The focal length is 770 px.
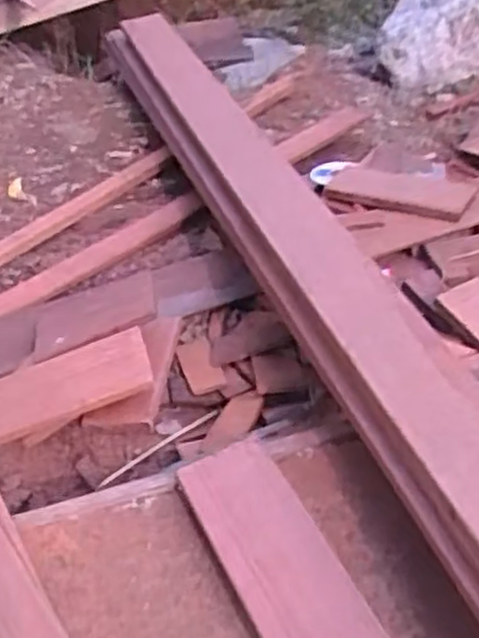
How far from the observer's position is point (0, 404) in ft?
2.12

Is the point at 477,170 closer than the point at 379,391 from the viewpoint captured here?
No

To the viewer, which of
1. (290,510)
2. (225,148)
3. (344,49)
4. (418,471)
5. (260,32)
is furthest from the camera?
(260,32)

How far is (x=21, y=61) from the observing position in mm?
1498

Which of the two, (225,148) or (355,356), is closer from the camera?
(355,356)

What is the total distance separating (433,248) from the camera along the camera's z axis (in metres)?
0.77

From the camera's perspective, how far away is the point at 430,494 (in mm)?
432

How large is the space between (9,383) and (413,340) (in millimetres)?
350

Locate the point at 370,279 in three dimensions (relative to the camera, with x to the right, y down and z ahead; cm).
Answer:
(9.8, -2.9, 58.6)

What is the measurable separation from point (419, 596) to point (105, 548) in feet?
0.67

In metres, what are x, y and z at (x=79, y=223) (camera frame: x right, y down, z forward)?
(-0.186, -0.110, 0.893)

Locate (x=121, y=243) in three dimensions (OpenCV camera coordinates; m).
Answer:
(-0.130, -0.083, 0.849)

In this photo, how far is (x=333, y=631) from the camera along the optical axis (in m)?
0.43

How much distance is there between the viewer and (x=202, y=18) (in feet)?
8.40

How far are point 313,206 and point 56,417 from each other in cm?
28.5

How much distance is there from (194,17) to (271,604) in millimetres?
2399

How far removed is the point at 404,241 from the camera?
782 mm

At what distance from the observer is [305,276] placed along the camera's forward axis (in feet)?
1.96

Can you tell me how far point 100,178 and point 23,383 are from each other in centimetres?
38.5

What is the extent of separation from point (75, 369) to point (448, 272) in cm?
35.4

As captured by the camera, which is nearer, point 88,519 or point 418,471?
point 418,471

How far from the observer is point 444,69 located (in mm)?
1077

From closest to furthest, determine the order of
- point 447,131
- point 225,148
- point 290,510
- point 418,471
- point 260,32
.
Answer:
point 418,471 → point 290,510 → point 225,148 → point 447,131 → point 260,32
